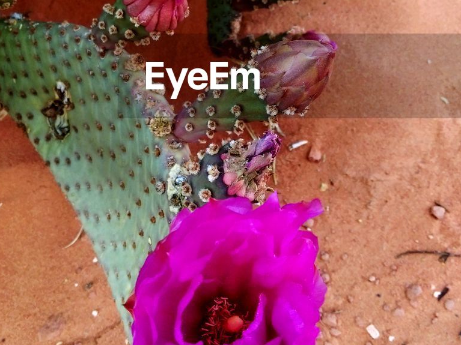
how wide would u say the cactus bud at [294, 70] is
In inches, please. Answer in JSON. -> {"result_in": 1.0}
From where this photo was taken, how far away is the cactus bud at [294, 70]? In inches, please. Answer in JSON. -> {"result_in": 11.8}
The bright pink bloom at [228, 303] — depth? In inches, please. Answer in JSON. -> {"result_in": 11.3}
